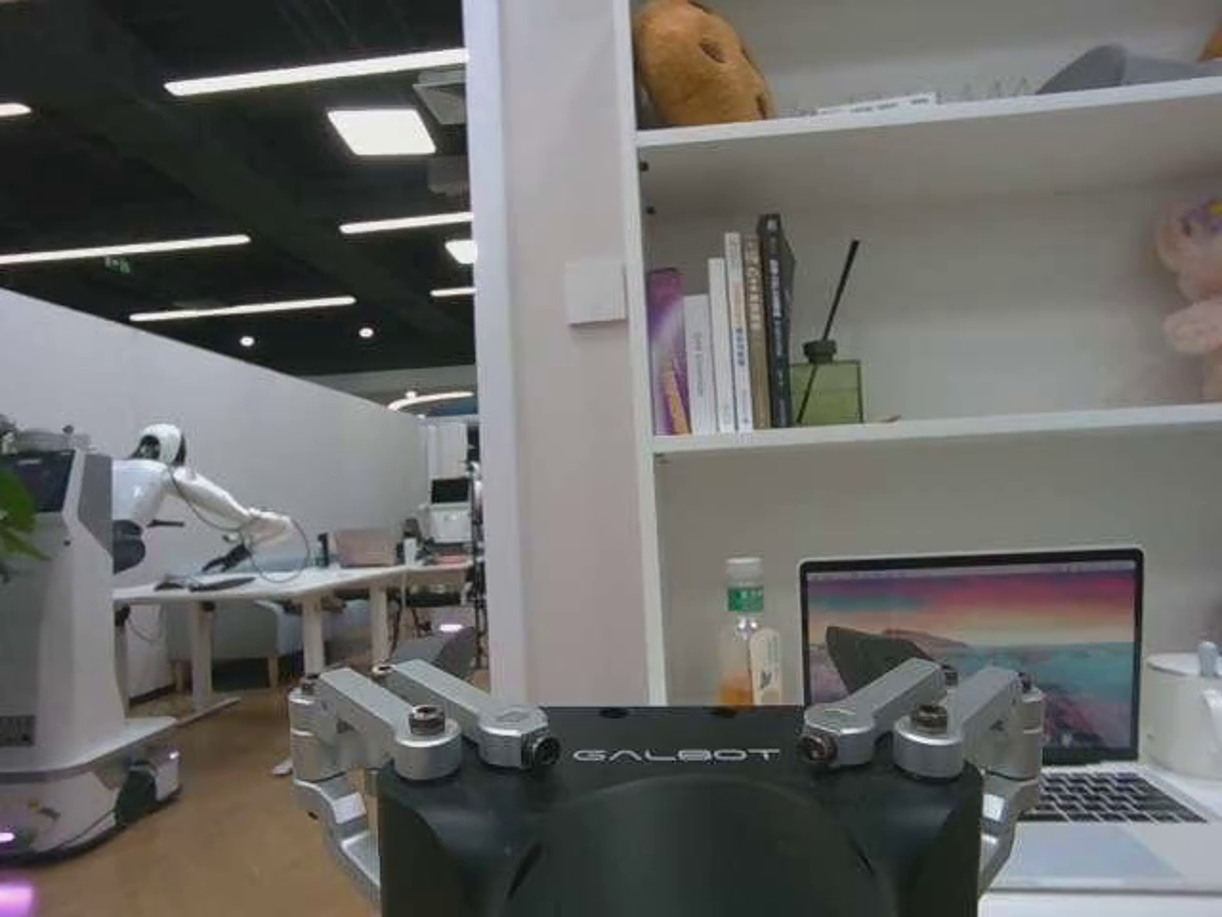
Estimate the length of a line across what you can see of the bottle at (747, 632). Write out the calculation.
Real size ≈ 5.7 cm
Opposite edges: (722, 632), (774, 632)
Size in the image = 774 − 722 = 52 px
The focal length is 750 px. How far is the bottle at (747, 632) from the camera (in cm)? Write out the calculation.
Distance from the camera = focal length × real size ÷ size in the image = 750 × 5.7 ÷ 52 = 82.2 cm
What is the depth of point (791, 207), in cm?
103.5
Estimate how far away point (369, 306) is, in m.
7.25
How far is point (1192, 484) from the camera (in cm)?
98.9
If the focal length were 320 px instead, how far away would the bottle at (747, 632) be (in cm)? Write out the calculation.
Distance from the camera = focal length × real size ÷ size in the image = 320 × 5.7 ÷ 52 = 35.1 cm
